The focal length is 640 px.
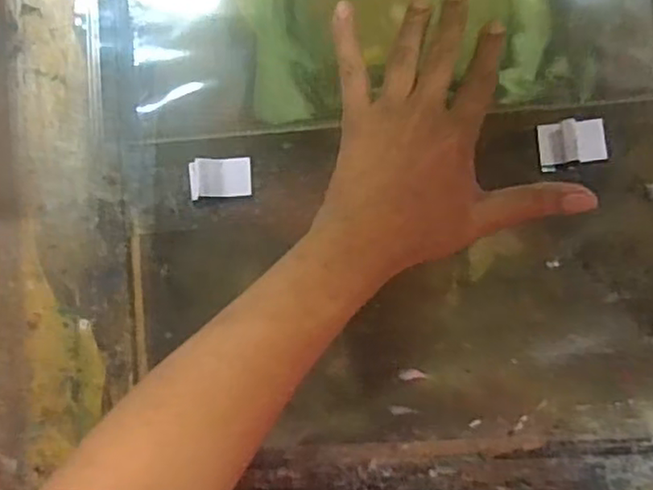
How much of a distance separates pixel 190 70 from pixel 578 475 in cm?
37.7

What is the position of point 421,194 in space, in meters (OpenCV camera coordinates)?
(0.057, -0.031, 0.396)

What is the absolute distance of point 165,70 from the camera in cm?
45.6

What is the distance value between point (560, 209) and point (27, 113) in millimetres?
366

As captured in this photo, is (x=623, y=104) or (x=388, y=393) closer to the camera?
(x=623, y=104)

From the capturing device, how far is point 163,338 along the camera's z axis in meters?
0.439

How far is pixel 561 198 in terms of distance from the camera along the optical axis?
0.393 meters

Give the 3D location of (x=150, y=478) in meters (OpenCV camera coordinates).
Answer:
(-0.091, 0.121, 0.326)

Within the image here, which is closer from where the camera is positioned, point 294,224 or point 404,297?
point 294,224

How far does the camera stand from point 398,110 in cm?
40.0

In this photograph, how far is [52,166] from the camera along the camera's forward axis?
0.448 m

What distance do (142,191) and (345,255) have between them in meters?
0.160

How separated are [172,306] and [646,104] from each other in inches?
13.24

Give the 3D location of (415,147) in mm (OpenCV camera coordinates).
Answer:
(53, -59, 394)

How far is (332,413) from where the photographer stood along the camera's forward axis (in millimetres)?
546

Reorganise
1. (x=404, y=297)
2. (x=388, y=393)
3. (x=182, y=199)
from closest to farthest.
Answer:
(x=182, y=199), (x=388, y=393), (x=404, y=297)

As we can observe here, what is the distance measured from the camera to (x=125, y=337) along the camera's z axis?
44.1cm

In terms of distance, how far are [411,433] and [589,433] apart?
4.33 inches

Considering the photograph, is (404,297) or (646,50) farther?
(404,297)

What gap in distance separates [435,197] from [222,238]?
14.7 cm

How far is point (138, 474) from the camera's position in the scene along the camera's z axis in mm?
323

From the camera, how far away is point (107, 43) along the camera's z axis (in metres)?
0.450

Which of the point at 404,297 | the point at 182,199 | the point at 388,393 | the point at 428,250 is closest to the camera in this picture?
the point at 428,250
